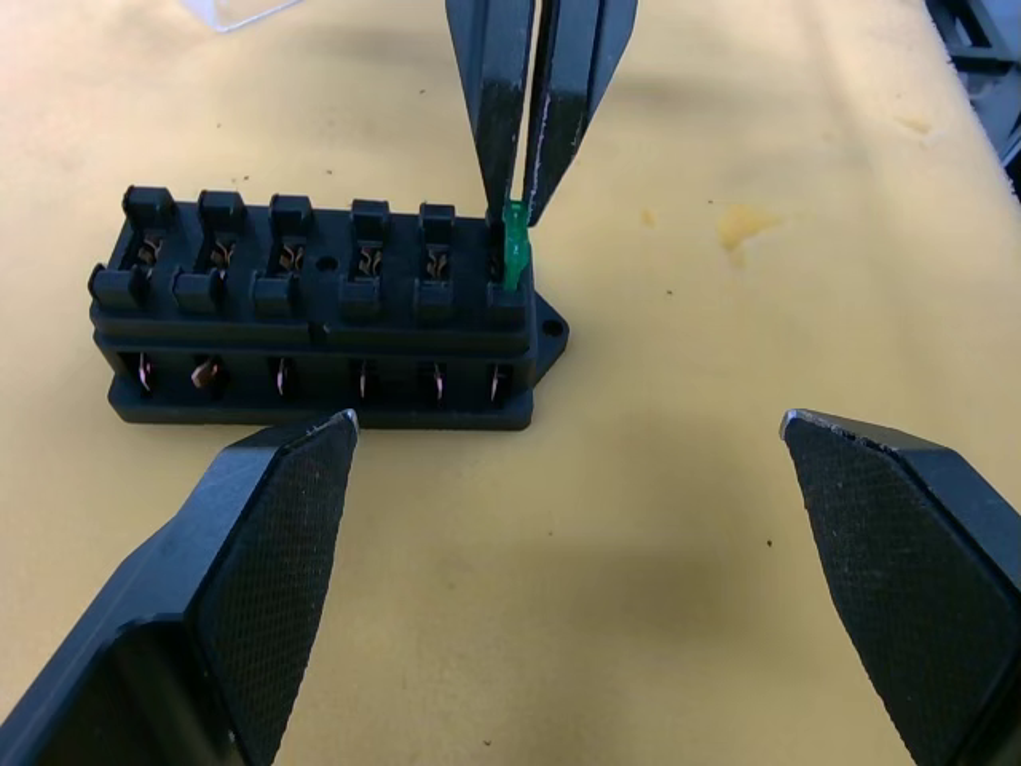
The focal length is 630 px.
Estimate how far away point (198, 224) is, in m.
0.133
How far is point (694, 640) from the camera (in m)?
0.116
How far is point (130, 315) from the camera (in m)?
0.120
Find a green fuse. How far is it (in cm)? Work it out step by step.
Location: (516, 214)
Edges: (516, 201), (516, 286)
Size in the image = 286 - 201 = 85 px
True size ≈ 1.7 cm
Depth = focal length × true size / size in the image = 630 × 1.7 / 85 = 12.6 cm
